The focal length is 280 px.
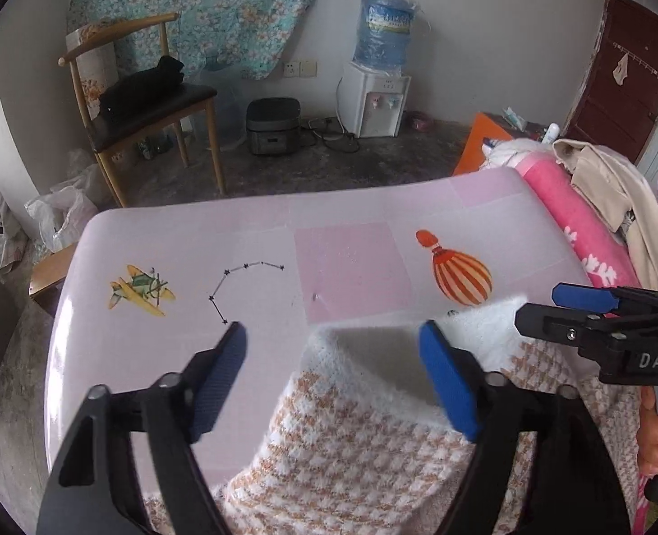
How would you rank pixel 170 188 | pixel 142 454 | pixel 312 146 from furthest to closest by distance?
pixel 312 146 → pixel 170 188 → pixel 142 454

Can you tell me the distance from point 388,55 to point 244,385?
1.370m

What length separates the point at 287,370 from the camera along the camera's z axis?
186mm

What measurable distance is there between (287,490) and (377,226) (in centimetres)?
23.6

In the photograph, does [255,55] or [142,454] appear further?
[255,55]

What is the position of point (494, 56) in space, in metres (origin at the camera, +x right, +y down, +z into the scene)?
(1.070, -1.351, 1.154)

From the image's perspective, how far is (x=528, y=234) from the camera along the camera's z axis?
0.837ft

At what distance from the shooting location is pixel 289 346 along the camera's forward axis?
7.71 inches

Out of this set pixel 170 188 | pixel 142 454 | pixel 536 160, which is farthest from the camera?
pixel 170 188

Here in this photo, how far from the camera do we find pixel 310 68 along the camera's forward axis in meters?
1.150

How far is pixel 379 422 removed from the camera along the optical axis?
0.403 feet

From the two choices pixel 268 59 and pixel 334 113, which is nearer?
pixel 268 59

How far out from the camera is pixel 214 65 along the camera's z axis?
92.2 centimetres

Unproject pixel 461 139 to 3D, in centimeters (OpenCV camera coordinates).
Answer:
(83.5, -80.4, 147.3)

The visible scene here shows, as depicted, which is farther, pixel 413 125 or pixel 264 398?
pixel 413 125

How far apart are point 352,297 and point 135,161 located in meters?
1.375

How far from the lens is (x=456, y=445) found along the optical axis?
127 mm

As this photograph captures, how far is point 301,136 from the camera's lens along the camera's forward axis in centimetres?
126.4

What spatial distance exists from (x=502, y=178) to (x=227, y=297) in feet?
1.147

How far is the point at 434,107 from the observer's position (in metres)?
1.454

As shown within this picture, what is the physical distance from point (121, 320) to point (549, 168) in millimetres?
569

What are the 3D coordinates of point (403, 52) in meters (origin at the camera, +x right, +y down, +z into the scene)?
(0.350, -1.007, 0.980)

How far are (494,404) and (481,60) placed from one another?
1.971m
